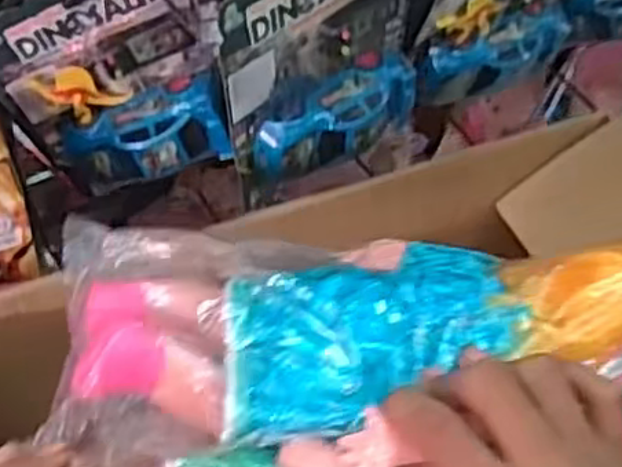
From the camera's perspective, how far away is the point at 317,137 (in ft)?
2.578

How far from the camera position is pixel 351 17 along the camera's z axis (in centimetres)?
76.4

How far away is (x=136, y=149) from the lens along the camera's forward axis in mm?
745

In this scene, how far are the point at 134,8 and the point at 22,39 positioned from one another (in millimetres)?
96

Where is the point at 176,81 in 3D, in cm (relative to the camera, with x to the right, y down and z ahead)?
(-11.7, -12.8, 74.3)

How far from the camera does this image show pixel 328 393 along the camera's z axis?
40.7cm

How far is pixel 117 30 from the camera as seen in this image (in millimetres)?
710

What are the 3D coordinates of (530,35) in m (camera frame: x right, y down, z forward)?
(0.201, -0.185, 0.921)

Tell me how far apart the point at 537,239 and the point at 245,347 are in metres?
0.484

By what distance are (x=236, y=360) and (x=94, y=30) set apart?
0.393m

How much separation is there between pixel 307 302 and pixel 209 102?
0.351 meters

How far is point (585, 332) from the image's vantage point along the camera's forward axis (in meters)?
0.425

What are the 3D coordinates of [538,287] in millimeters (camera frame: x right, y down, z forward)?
(108, 29, 451)

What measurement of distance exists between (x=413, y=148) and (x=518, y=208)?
1.291ft

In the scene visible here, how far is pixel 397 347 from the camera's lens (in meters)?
0.423

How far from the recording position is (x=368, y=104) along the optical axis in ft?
2.621

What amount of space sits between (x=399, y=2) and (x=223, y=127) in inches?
7.31

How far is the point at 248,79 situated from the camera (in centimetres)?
73.0
